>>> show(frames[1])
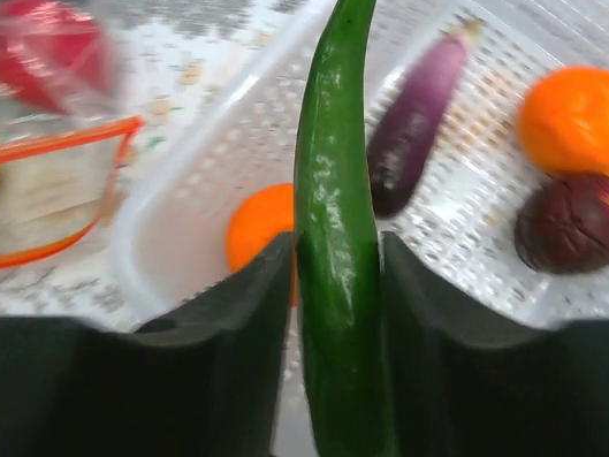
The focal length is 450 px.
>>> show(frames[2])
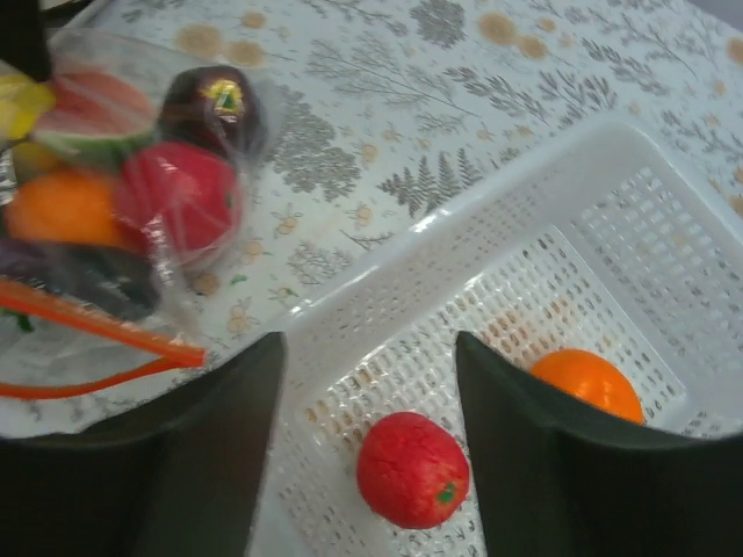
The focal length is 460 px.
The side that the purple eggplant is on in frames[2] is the left.
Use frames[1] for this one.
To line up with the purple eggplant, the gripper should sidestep right.
